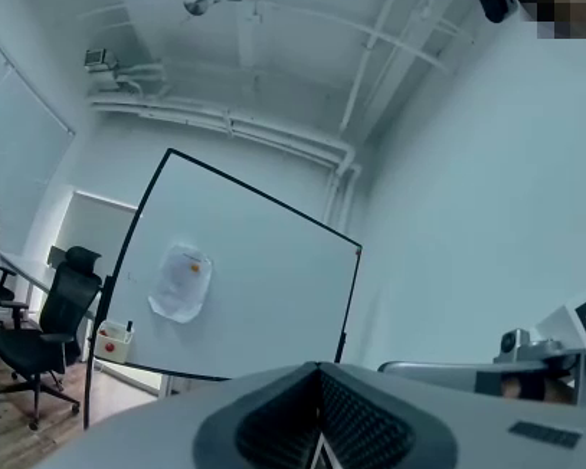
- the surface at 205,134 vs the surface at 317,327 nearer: surface at 317,327
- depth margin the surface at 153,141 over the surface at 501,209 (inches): 65.8
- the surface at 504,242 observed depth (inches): 24.6
